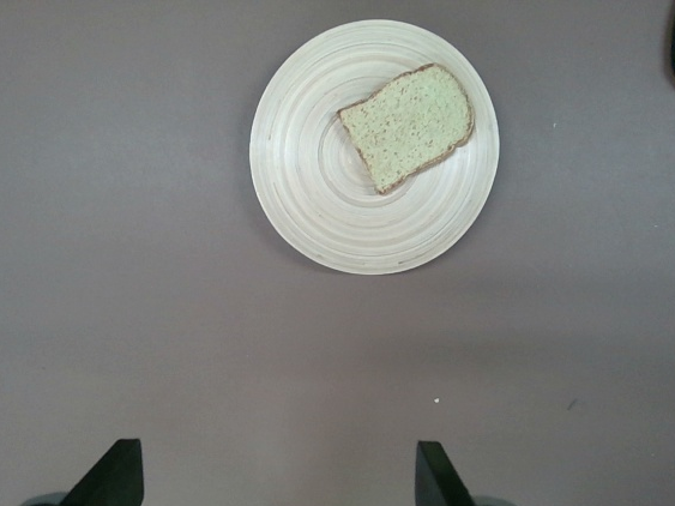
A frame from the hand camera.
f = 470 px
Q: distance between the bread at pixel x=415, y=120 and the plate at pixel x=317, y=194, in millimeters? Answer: Close to 151 millimeters.
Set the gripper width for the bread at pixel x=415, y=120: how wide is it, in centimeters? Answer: 14.3 centimeters wide.
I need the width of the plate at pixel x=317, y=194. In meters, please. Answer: Something like 0.305 meters.
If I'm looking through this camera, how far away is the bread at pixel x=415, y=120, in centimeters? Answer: 56.4 centimeters or so.
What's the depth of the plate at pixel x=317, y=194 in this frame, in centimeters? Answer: Maybe 60.8 centimeters.
